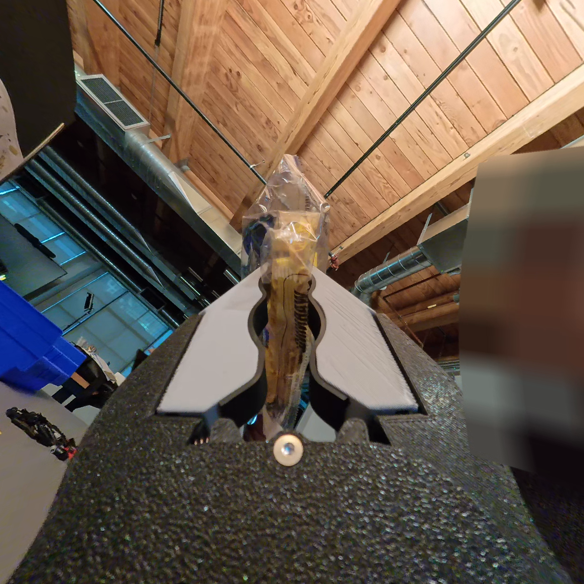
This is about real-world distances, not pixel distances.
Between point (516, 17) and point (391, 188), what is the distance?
1230 millimetres

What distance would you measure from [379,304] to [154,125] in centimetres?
406.6

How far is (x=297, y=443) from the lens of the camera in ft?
0.18

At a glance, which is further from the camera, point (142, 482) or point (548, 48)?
point (548, 48)

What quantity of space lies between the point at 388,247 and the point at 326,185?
999 mm

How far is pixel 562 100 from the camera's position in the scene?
1427mm

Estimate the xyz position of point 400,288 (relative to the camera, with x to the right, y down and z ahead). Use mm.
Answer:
(1373, -52, 3171)

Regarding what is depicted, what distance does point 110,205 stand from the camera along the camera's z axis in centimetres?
446.3

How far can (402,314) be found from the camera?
3.30 meters

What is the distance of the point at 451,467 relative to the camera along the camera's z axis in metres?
0.05

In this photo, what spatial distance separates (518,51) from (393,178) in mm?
1054

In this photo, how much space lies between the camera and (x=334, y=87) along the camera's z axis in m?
2.06

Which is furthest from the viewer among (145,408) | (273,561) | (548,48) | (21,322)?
(548,48)

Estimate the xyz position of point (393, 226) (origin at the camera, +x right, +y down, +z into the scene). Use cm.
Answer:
(95.9, -62.3, 236.2)

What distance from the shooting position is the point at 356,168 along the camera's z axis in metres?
2.56

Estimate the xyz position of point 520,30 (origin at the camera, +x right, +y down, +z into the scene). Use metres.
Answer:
(1.431, -1.637, 1.559)

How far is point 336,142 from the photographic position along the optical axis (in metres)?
2.50

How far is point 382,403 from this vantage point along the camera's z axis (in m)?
0.07

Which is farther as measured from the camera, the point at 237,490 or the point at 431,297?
the point at 431,297

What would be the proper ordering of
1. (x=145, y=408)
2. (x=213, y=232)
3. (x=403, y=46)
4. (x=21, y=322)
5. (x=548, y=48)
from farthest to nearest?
(x=213, y=232) > (x=403, y=46) > (x=548, y=48) > (x=21, y=322) > (x=145, y=408)

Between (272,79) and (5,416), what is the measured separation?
3.07 meters

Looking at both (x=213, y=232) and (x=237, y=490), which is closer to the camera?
(x=237, y=490)

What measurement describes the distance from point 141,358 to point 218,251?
1.72 m
